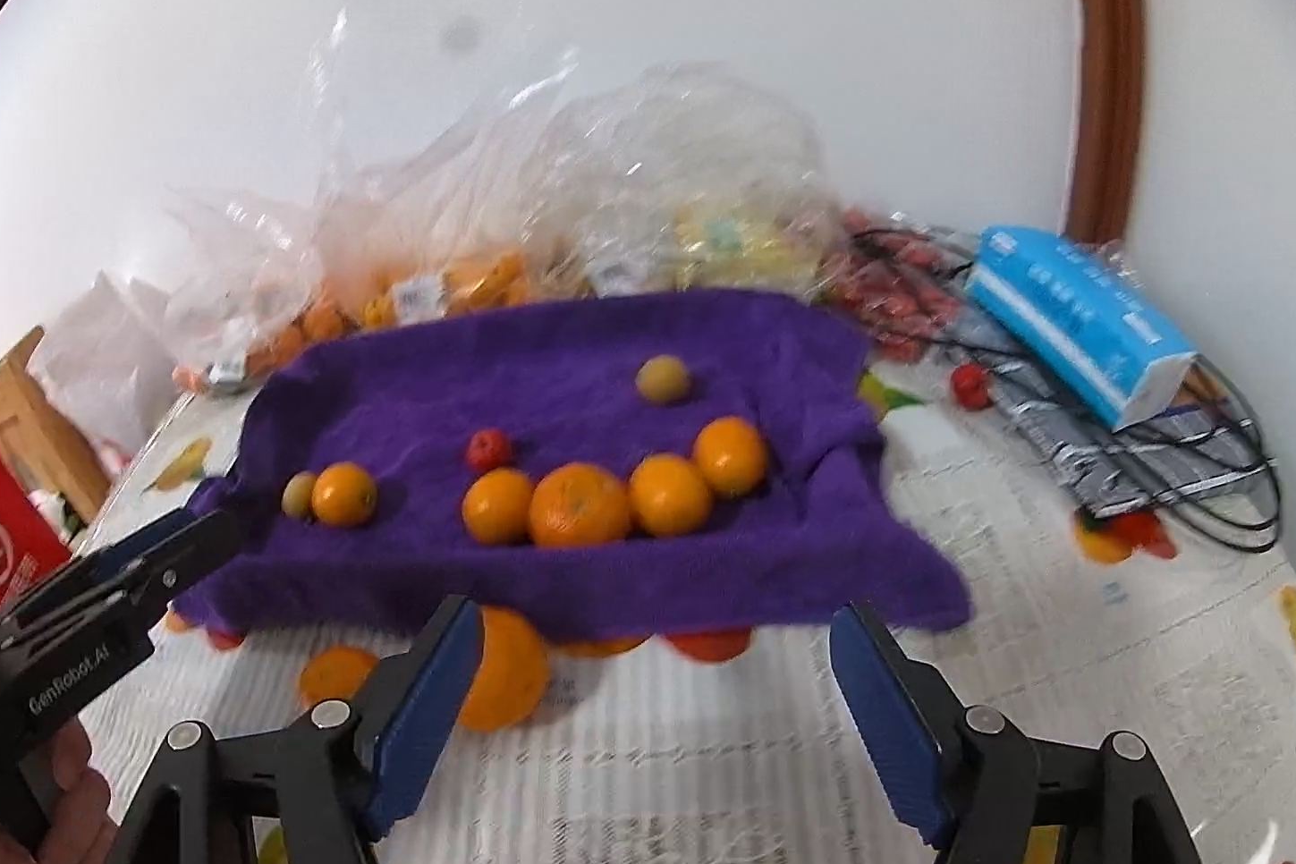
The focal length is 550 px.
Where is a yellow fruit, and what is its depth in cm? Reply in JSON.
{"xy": [672, 500], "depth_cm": 22.0}
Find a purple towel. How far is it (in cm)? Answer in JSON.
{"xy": [393, 403], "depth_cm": 33.5}
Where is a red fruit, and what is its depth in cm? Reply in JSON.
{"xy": [488, 452], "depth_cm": 26.1}
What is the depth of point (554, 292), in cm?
36.5
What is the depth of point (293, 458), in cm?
29.1
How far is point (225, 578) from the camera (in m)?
0.195
